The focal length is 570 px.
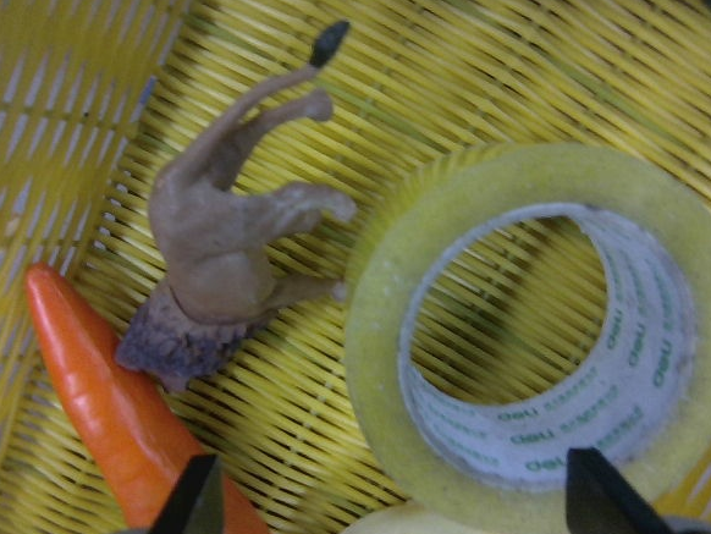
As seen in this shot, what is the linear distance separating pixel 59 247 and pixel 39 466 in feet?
0.289

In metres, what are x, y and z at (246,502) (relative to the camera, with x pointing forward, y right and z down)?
(0.205, -0.039, 0.085)

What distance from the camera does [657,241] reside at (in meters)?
0.149

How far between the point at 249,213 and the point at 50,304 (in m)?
0.083

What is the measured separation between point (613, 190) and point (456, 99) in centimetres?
6.8

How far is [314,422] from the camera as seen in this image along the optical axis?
214 millimetres

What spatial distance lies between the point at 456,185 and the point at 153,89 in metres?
0.114

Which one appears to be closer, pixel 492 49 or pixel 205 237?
pixel 205 237

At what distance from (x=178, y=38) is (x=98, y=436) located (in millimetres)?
135

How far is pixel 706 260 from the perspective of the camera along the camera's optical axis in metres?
0.150

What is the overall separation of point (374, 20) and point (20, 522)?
230 millimetres

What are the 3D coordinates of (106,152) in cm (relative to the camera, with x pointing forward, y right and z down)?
(19.1, -8.4, -3.9)

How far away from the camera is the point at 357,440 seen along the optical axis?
21.5cm

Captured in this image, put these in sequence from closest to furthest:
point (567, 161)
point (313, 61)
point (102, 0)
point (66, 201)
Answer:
point (313, 61) < point (567, 161) < point (102, 0) < point (66, 201)

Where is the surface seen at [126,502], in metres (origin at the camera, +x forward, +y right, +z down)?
(0.185, -0.075, 0.077)

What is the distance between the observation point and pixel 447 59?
0.190m

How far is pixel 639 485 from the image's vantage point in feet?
0.530

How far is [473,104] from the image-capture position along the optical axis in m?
0.192

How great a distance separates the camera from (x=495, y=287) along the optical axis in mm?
203

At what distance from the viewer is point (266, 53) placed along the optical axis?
19.0 centimetres

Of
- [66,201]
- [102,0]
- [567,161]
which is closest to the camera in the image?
[567,161]

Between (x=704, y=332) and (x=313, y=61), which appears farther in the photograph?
(x=704, y=332)

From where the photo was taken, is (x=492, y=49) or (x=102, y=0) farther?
(x=492, y=49)
